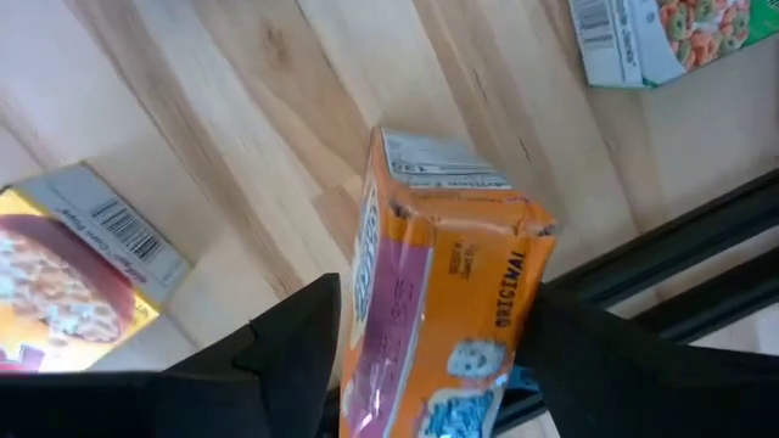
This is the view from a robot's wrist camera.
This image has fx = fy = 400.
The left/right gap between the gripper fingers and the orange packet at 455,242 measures 0.003 metres right.
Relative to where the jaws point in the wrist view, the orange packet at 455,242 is 0.023 metres up.
